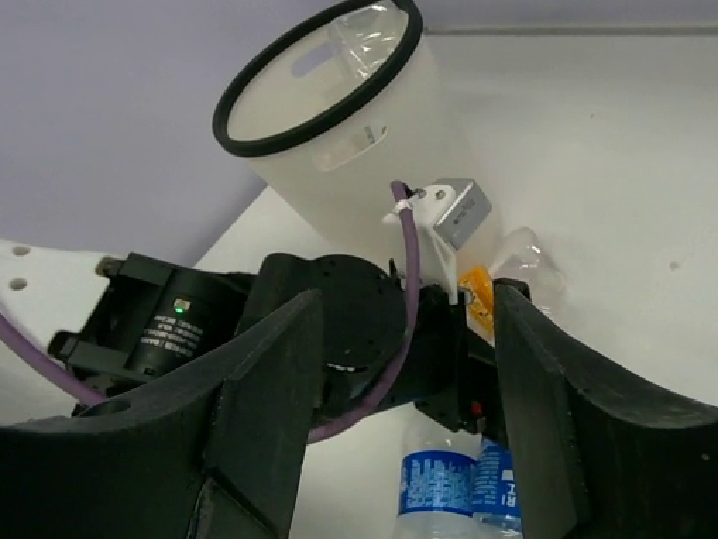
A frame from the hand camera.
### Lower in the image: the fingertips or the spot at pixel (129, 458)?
the spot at pixel (129, 458)

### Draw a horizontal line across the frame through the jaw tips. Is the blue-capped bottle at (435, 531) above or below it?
below

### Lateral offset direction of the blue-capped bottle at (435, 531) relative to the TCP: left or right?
right

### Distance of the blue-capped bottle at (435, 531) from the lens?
about 14.1 inches

